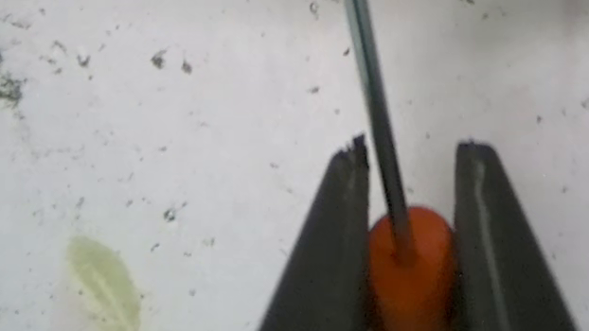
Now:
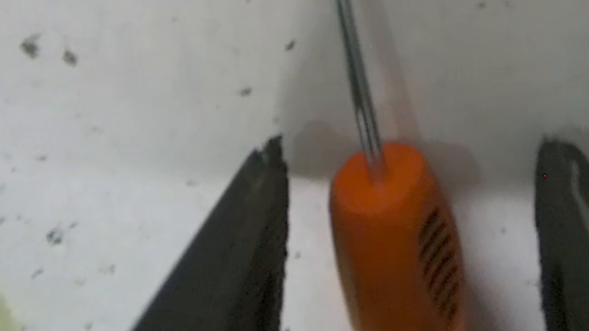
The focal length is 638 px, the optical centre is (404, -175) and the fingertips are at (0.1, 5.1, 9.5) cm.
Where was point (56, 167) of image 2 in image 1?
[173, 157]
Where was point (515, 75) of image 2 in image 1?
[514, 69]
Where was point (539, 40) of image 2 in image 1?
[529, 41]
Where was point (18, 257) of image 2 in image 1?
[141, 234]
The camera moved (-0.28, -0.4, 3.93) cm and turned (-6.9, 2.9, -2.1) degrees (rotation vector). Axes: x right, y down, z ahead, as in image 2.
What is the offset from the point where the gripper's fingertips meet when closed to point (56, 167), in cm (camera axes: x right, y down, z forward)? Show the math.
In image 1: (173, 157)
Lens distortion: small
Corrected for the turn = (173, 157) rotated by (6.9, -2.9, 2.1) degrees = (139, 61)
Parallax in y = 61 - 167 = -106 px
Pixels from centre = 61 - (-175) = 236 px
Depth = (focal length · move down - pixels from centre · move ahead) / parallax = (638 · (-0.4) - 236 · 3.93) / (-106) = (-255.2 - 927.48) / (-106) = -1182.68 / (-106) = 11.2 cm
Right of the camera ≈ -6.2 cm
Down from the camera ≈ 5.7 cm
From the fingertips = (right, down, depth) - fingertips = (-6.2, 5.7, 11.2) - (0.1, 5.1, 9.5) = (-6.3, 0.6, 1.7) cm
Between the fingers? no
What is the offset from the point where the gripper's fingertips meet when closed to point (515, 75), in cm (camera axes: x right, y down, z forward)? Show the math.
In image 1: (514, 69)
Lens distortion: small
Corrected for the turn = (514, 69) rotated by (6.9, -2.9, 2.1) degrees = (470, -14)
Parallax in y = -14 - 75 = -89 px
Pixels from centre = -14 - (-175) = 161 px
Depth = (focal length · move down - pixels from centre · move ahead) / parallax = (638 · (-0.4) - 161 · 3.93) / (-89) = (-255.2 - 632.73) / (-89) = -887.93 / (-89) = 10.0 cm
Right of the camera ≈ 1.7 cm
Down from the camera ≈ 3.7 cm
From the fingertips = (right, down, depth) - fingertips = (1.7, 3.7, 10.0) - (0.1, 5.1, 9.5) = (1.6, -1.4, 0.5) cm
Between the fingers? maybe
